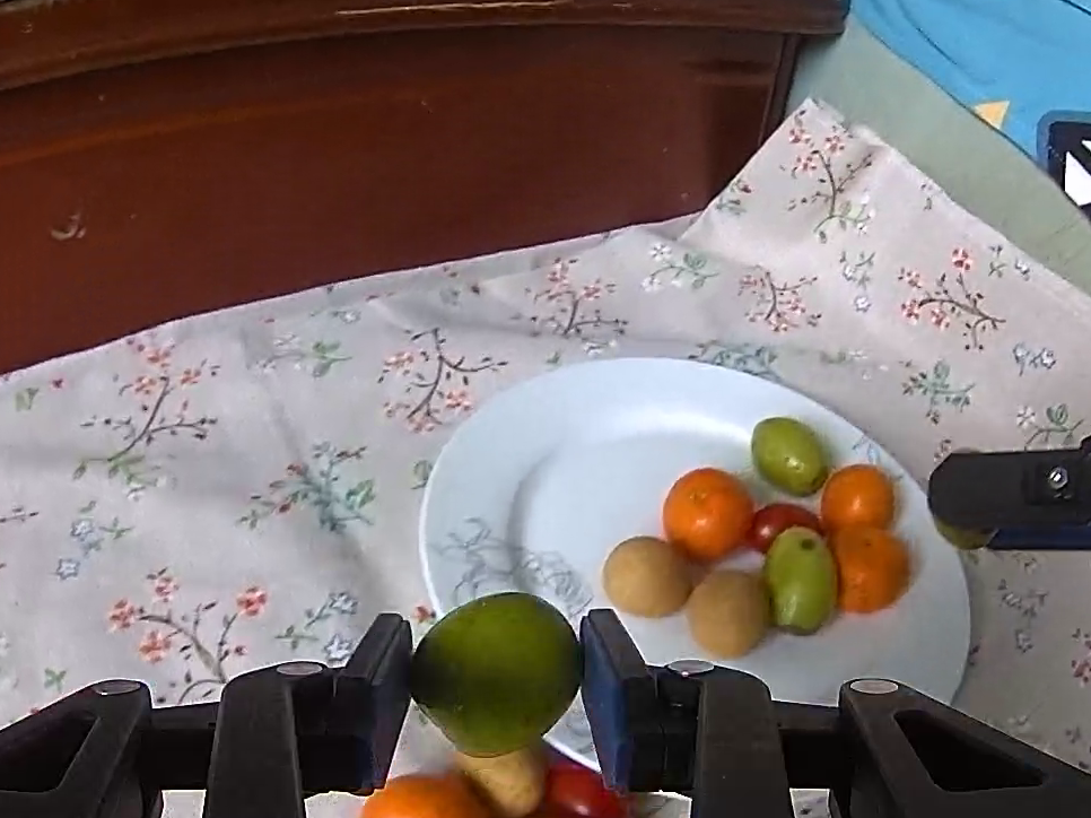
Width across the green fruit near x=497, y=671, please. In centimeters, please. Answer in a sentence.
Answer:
The real-world width of the green fruit near x=497, y=671 is close to 2.9 centimeters.
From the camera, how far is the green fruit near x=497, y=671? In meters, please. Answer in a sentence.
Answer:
In this image, the depth of the green fruit near x=497, y=671 is roughly 0.138 meters.
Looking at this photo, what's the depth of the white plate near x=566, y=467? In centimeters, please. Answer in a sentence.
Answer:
Seen from the camera, the white plate near x=566, y=467 lies at a depth of 32.9 centimeters.
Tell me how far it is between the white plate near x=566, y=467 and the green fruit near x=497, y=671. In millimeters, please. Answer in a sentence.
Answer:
As the crow flies, the white plate near x=566, y=467 to the green fruit near x=497, y=671 is 195 millimeters.
